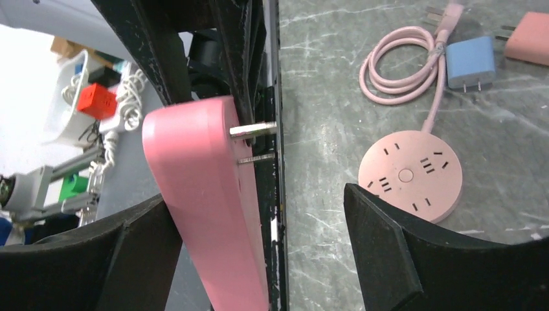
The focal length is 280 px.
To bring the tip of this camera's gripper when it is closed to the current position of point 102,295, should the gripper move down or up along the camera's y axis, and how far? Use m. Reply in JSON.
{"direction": "down", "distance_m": 0.019}

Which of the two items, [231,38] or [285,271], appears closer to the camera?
[231,38]

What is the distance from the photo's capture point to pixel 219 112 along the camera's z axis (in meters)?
0.100

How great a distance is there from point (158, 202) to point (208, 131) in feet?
0.128

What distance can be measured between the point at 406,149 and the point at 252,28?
0.217 m

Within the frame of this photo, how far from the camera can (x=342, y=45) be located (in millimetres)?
423

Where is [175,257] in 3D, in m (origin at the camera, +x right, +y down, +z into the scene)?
(-0.048, 0.047, 0.128)

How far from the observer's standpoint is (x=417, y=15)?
0.371 metres

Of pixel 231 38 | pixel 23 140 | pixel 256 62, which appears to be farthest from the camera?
pixel 23 140

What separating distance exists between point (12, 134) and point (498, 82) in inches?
74.02

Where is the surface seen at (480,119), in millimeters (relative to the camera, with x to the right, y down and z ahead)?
(213, -37, 295)

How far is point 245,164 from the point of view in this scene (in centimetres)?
13.0

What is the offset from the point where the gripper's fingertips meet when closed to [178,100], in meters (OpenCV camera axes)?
(-0.049, -0.048, 0.002)

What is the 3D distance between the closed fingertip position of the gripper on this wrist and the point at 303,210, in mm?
235

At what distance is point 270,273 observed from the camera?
37.2 cm

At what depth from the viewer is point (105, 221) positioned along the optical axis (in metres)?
0.093

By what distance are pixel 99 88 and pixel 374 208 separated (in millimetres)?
751

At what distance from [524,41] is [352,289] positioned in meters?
0.308

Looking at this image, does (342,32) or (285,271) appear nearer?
(285,271)

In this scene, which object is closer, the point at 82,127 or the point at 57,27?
the point at 57,27

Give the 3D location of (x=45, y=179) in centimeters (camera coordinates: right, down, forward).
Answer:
(-68.7, 7.3, 81.5)

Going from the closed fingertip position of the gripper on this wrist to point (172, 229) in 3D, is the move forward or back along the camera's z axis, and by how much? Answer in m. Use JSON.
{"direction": "back", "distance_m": 0.026}

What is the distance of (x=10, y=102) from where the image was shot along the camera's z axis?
63.04 inches

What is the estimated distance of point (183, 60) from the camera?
0.580 ft

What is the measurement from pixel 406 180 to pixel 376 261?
21.1 centimetres

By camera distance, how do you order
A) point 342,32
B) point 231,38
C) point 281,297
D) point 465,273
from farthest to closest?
point 342,32 → point 281,297 → point 231,38 → point 465,273

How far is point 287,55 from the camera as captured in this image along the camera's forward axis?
0.480m
